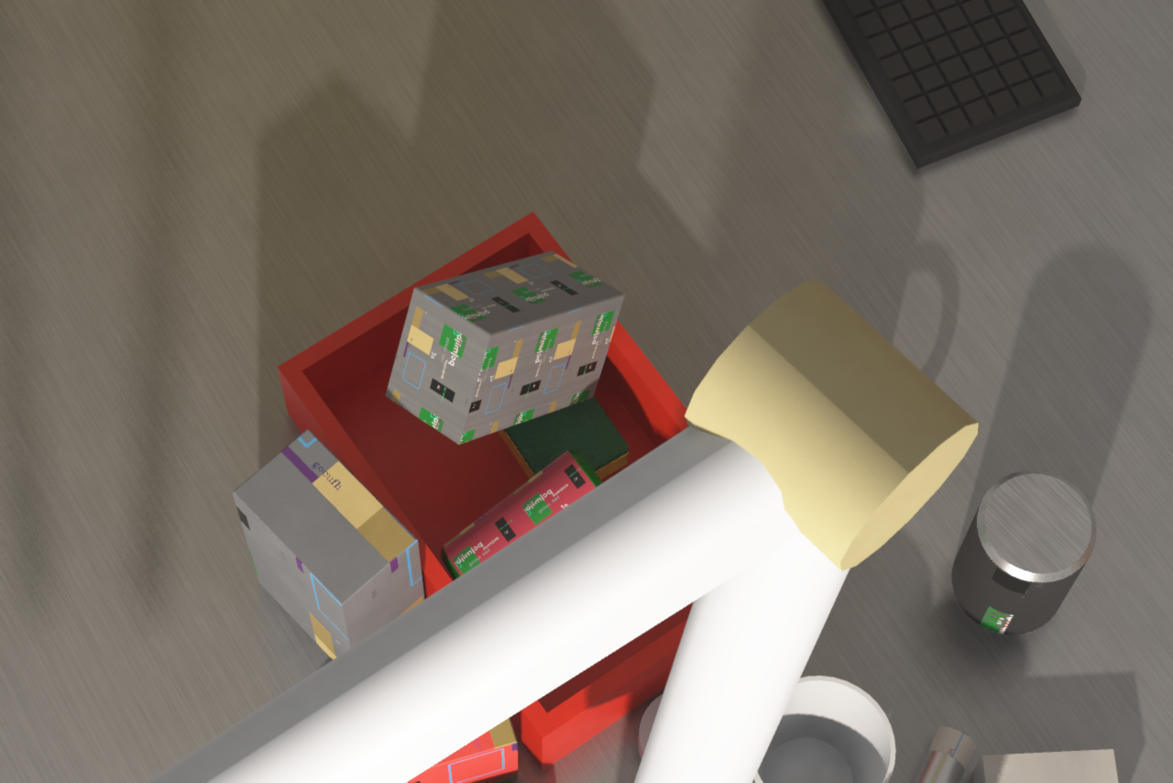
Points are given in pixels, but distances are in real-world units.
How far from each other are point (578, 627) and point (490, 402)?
2.243 ft

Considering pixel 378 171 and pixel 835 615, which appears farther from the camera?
pixel 378 171

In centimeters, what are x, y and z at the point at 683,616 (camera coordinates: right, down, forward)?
(6.3, 14.6, 161.0)

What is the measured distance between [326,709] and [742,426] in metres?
0.184

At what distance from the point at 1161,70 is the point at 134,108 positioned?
737 millimetres

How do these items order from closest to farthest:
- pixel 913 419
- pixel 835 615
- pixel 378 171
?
pixel 913 419, pixel 835 615, pixel 378 171

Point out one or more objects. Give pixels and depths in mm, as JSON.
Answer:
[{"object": "can", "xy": [1023, 552], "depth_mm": 1519}]

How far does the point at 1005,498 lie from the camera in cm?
153.3

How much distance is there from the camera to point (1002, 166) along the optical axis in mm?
1755

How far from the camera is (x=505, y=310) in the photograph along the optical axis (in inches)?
59.90

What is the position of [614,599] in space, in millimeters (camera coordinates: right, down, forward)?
(9, 70, 843)

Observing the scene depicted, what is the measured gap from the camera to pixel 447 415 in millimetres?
1521

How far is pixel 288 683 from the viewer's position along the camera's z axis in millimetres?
1589

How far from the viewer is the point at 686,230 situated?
1729 millimetres

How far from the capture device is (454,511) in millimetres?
1637

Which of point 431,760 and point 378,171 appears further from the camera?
point 378,171

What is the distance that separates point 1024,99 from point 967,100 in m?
0.040

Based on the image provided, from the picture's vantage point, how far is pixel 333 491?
1471 mm
